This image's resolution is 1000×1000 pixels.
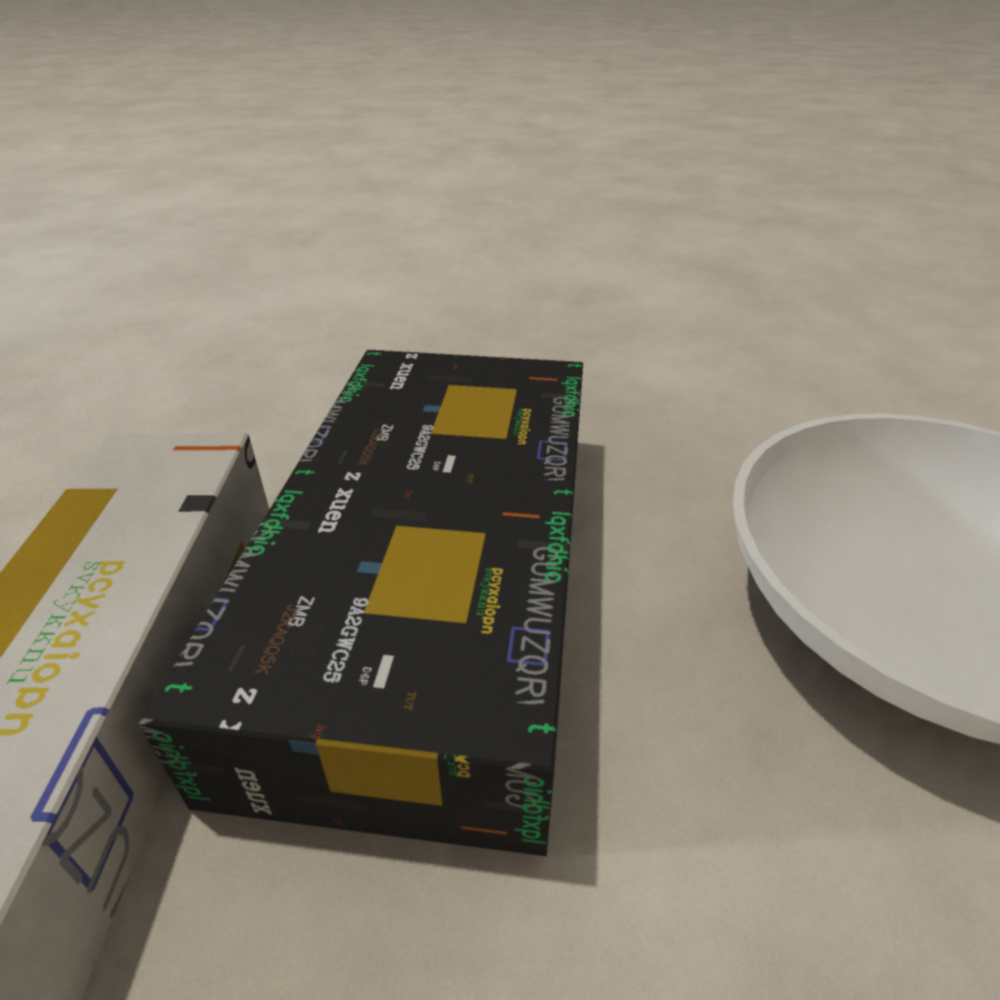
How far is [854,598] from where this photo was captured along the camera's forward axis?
8.51 inches

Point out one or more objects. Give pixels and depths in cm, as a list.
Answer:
- box [395,616]: 16.6 cm

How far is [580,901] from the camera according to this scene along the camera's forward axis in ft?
0.497

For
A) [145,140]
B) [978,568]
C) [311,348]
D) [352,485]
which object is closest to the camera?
[352,485]

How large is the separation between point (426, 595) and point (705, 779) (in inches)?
3.33

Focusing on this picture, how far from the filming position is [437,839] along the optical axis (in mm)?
160

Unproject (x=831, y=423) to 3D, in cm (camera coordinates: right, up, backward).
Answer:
(11.7, 2.7, -24.2)

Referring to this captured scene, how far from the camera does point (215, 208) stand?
55.3 centimetres

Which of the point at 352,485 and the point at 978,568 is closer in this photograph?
the point at 352,485

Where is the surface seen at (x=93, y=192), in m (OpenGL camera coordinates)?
(-0.349, 0.264, -0.589)

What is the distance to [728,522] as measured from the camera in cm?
25.1

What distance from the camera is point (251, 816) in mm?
165

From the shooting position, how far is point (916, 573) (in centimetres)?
22.5

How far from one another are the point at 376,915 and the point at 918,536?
0.209 metres

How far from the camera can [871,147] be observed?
0.714m

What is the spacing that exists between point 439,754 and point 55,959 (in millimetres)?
80

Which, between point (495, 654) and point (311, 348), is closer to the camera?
point (495, 654)

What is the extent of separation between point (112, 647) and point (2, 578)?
0.145 ft
